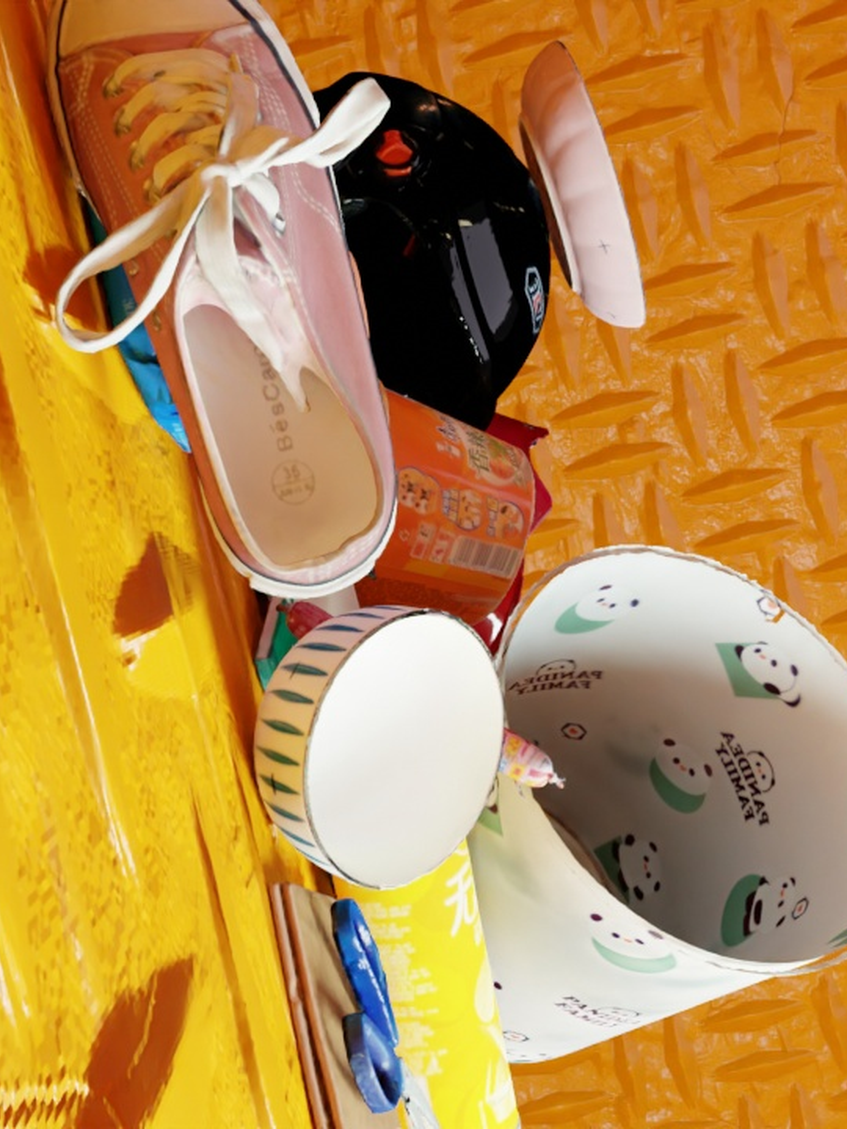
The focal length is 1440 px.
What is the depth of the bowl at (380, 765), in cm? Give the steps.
Endpoints: (379, 606), (379, 888)
Physical span ~ 11.9 cm
Span in the image = 888 - 606 = 282 px
Distance from the camera = focal length * physical span / span in the image = 1440 * 11.9 / 282 = 60.8 cm
